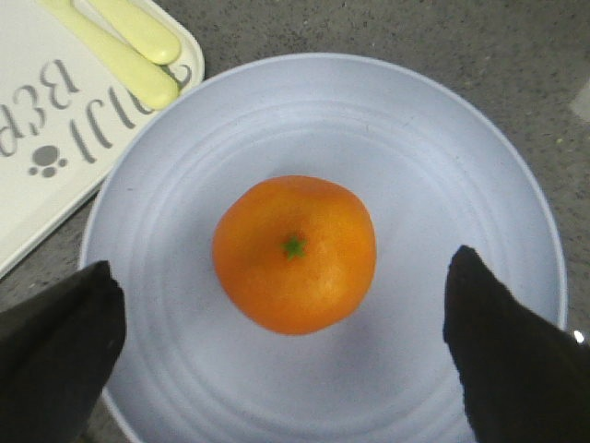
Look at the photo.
**what depth is pixel (509, 268) at
I need it in cm.**
about 22.1 cm

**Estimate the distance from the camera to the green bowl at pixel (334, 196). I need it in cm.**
I don't see the green bowl anywhere in the frame.

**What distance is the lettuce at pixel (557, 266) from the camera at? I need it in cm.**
I'd need a view that shows the lettuce, and this one doesn't.

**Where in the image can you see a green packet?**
This photo doesn't show any green packet.

**How far would I have to move to get from pixel (322, 353) to the lavender-blue plate at pixel (442, 149) in a straight line? I need it in cm.**
about 12.1 cm

**From the camera, how far is pixel (382, 114)? I need it in cm.**
about 24.4 cm

